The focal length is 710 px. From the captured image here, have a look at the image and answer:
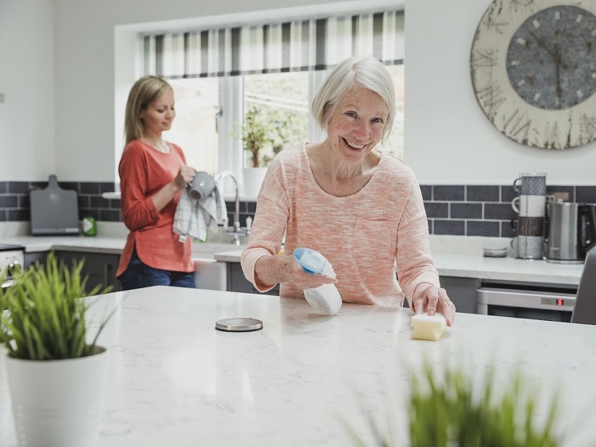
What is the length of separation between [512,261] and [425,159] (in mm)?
722

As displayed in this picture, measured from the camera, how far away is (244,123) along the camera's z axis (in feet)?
14.4

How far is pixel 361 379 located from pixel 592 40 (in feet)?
8.65

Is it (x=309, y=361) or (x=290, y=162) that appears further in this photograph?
(x=290, y=162)

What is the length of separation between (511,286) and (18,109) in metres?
3.34

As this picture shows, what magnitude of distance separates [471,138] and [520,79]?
36 centimetres

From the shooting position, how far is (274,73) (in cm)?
421

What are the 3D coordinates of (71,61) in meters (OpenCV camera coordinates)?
(-1.51, -1.08, 4.73)

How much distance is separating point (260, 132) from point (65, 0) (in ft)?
5.62

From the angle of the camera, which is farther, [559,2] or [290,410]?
[559,2]

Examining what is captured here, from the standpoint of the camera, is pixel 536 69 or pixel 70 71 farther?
pixel 70 71

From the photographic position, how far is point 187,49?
4.49m

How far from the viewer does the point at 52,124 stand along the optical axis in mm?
4807

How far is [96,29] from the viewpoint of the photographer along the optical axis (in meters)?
4.62

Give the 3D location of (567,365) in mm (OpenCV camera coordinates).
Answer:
(450, 238, 1168)

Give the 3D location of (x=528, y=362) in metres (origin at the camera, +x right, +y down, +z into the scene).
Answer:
(0.39, 0.24, 1.19)

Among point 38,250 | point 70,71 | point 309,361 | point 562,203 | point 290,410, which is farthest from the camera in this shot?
point 70,71

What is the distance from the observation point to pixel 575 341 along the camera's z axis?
1352 millimetres

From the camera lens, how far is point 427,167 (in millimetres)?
3581

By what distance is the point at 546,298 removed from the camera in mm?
2720

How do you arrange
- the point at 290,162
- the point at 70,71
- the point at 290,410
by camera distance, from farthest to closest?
1. the point at 70,71
2. the point at 290,162
3. the point at 290,410

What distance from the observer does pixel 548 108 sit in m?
3.26

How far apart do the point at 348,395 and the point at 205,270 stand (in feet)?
8.10
